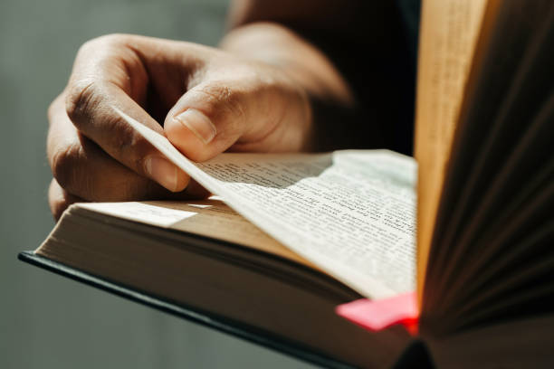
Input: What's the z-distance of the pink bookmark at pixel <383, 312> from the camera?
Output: About 8.8 in
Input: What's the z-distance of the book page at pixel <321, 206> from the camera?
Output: About 11.4 in
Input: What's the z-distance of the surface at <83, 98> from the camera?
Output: About 12.6 in
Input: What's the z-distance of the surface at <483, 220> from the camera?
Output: About 9.1 in
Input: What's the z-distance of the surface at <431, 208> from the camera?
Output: About 9.1 in
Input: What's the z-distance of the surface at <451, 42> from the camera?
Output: About 9.4 in
